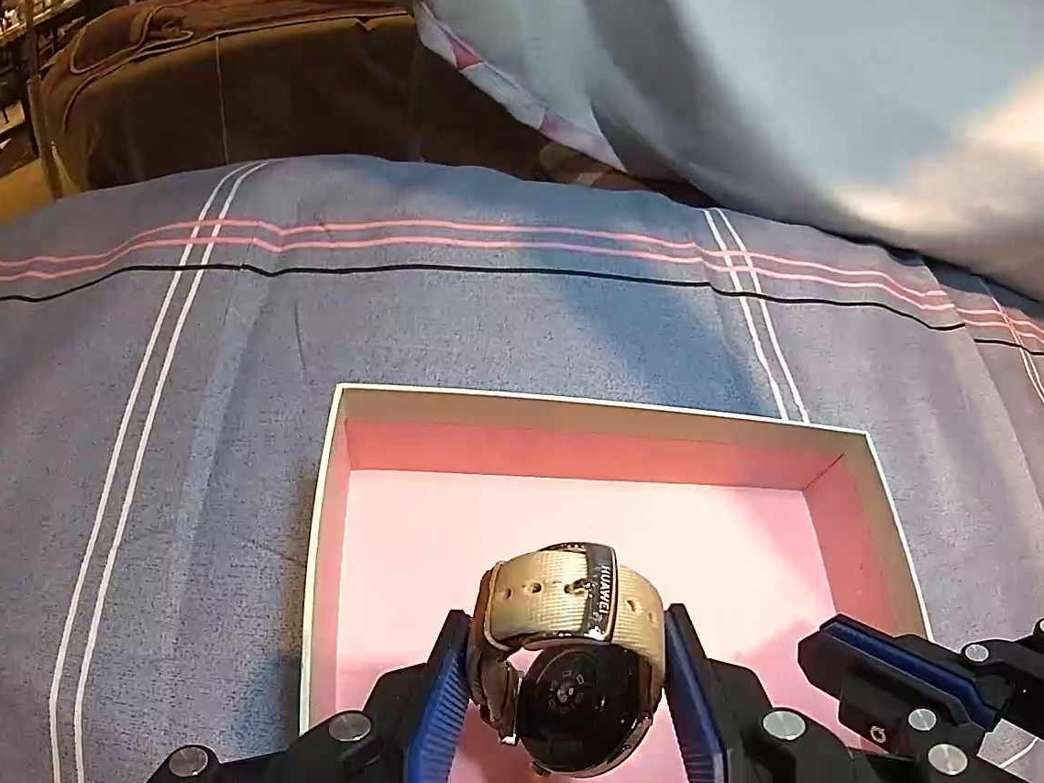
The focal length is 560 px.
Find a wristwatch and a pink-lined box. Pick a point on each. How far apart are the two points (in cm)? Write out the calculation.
Wristwatch: pixel (581, 709), depth: about 12.3 cm
Pink-lined box: pixel (754, 523), depth: about 23.0 cm
Gap in the image plane: about 8.3 cm
Depth gap = 23.0 - 12.3 = 10.7 cm
Straight-line distance = sqrt(gap in the image plane^2 + depth gap^2) = sqrt(8.3^2 + 10.7^2) = 13.5 cm
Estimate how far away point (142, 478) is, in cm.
18.0
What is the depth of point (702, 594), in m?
0.208
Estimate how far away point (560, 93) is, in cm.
36.8
